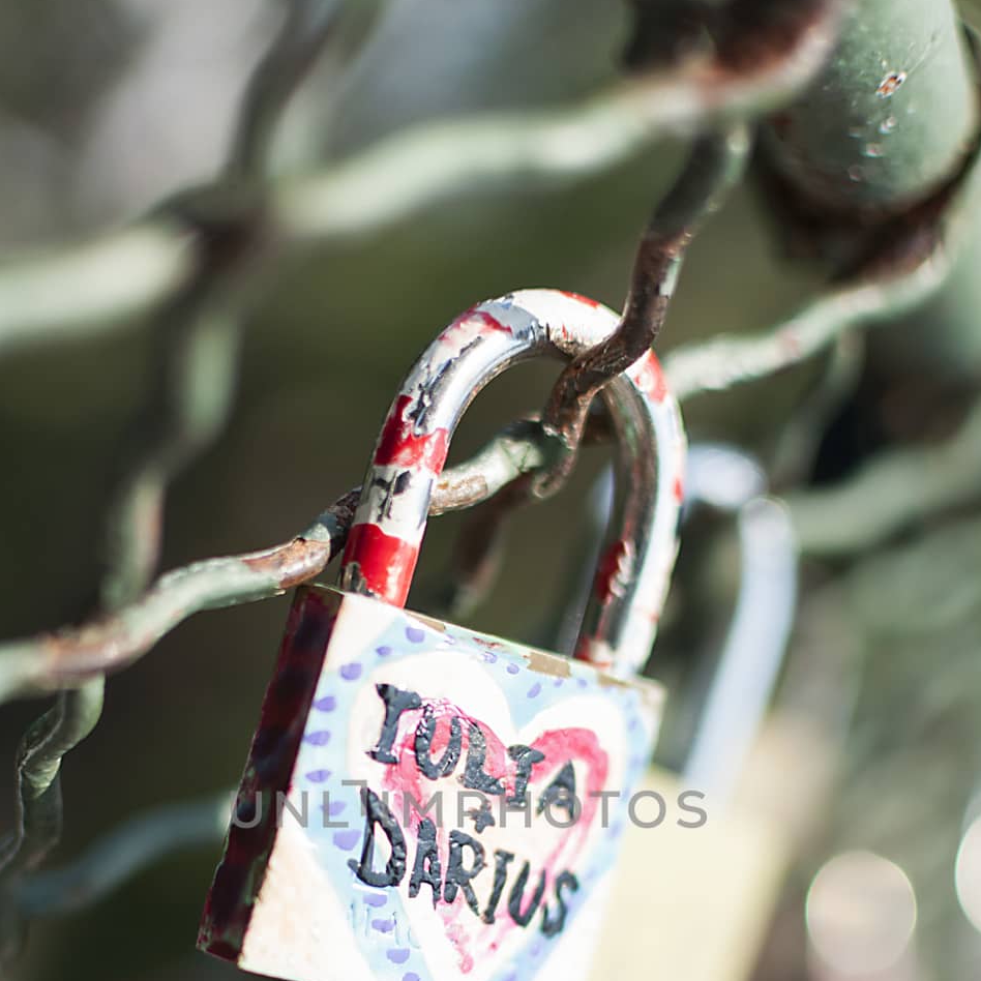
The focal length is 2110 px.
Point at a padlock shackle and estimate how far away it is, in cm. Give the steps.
Pixel: (429, 450)
Endpoints: (404, 381), (672, 556)
Span in the image = √((672 − 404)² + (556 − 381)²) = 320 px
Actual span ≈ 2.8 cm
Depth = focal length × actual span ÷ span in the image = 2110 × 2.8 ÷ 320 = 18.5 cm
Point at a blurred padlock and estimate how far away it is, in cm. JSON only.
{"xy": [647, 952], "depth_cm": 25.8}
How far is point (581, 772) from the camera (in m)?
0.198
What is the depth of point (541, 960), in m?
0.203
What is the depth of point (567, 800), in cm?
19.8
